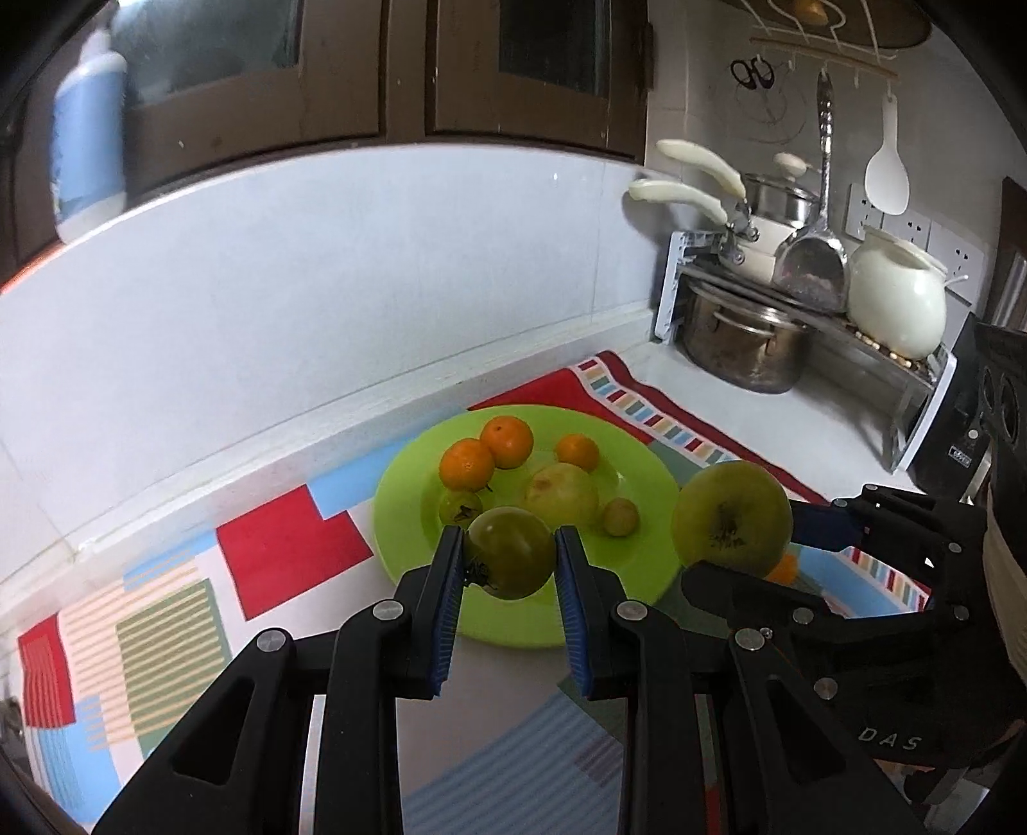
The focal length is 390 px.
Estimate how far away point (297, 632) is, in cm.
19.7
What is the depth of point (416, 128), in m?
0.265
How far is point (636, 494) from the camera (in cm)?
28.4
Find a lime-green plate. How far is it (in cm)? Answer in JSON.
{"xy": [649, 534], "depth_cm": 25.2}
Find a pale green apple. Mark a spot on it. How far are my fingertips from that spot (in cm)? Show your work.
Where the fingertips would meet: at (508, 538), depth ≈ 13.1 cm
Pale green apple: at (562, 495), depth ≈ 24.0 cm
Forward = object depth - fingertip depth = 24.0 - 13.1 = 10.9 cm
Right of the fingertips ≈ 3.3 cm
Down from the fingertips ≈ 0.2 cm
Distance = sqrt(forward^2 + right^2 + down^2) = sqrt(10.9^2 + 3.3^2 + 0.2^2) = 11.4 cm
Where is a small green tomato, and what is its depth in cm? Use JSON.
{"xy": [511, 561], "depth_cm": 10.4}
